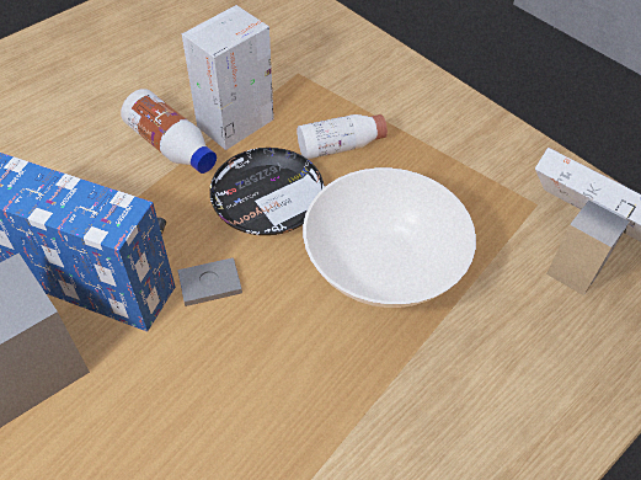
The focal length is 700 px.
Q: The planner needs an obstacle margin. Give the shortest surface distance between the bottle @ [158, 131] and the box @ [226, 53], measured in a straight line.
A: Approximately 18 mm.
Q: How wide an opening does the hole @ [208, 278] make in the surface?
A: Approximately 20 mm.
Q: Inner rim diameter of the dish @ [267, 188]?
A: Approximately 130 mm.
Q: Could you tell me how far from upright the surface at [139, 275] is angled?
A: Approximately 0 deg.
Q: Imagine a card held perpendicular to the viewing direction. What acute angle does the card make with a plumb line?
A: Approximately 53 deg.
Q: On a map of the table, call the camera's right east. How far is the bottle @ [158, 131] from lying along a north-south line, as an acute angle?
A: Approximately 47 deg.
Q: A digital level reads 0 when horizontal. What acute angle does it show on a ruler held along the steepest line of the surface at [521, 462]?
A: Approximately 0 deg.
